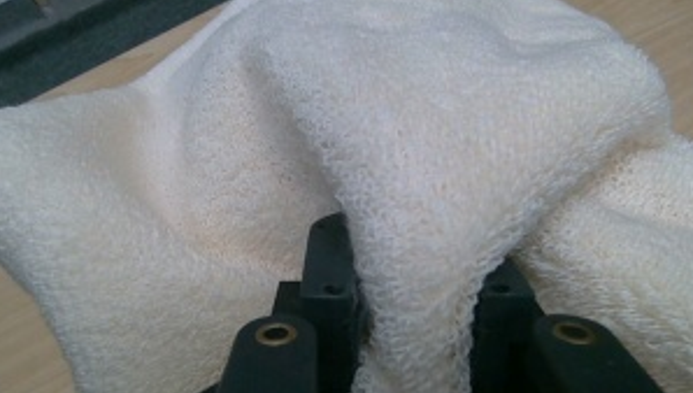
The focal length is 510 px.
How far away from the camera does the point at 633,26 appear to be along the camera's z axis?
45.3cm

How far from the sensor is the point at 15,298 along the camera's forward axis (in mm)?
370

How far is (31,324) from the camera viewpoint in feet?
1.181

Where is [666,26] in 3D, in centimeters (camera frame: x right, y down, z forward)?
(28.0, -14.8, 45.1)

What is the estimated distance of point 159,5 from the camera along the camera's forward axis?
4.182 ft

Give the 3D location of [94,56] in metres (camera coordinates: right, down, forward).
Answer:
(-0.601, -0.331, 1.212)

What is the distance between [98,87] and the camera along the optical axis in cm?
44.9

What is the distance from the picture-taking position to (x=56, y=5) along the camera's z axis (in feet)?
4.216

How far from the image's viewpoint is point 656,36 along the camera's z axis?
44.7 centimetres

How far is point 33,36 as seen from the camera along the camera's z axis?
124.6 cm

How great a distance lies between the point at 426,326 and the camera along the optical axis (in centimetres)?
7.1
